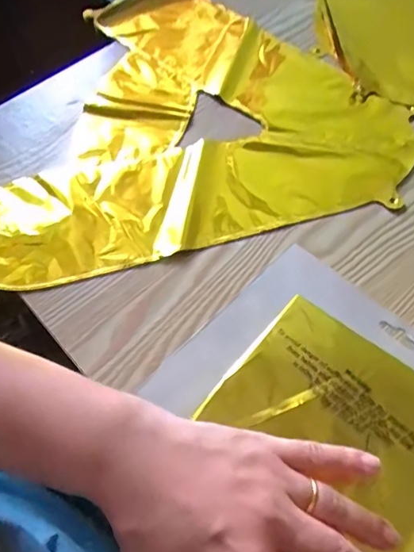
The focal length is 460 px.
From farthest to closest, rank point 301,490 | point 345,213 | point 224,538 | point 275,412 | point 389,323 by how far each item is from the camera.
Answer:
point 345,213 > point 389,323 > point 275,412 > point 301,490 > point 224,538

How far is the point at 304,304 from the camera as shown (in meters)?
0.33

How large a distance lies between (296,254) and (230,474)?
0.605ft

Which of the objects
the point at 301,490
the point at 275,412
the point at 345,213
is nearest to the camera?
the point at 301,490

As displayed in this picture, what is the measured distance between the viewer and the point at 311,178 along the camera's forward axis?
390 millimetres

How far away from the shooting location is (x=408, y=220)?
0.38m

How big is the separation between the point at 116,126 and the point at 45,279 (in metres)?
0.15

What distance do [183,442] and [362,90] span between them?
1.232ft

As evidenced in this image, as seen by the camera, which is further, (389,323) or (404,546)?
(389,323)

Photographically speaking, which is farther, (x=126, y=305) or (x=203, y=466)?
(x=126, y=305)

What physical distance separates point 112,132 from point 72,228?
3.98 inches

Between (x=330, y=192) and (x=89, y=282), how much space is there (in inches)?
8.04

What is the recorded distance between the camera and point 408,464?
10.62 inches

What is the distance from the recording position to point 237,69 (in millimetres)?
463

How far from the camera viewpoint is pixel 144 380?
295 mm

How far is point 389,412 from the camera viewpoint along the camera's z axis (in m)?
0.28

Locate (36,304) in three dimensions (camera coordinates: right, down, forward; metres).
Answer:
(-0.123, 0.020, 0.325)

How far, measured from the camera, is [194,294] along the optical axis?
1.092 feet

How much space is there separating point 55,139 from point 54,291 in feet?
0.52

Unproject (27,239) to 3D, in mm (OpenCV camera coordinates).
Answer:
(-140, -28, 355)

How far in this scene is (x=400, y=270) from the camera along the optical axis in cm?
35.0

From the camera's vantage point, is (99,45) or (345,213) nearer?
(345,213)

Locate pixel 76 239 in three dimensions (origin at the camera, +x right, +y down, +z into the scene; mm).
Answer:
(-99, -27, 349)
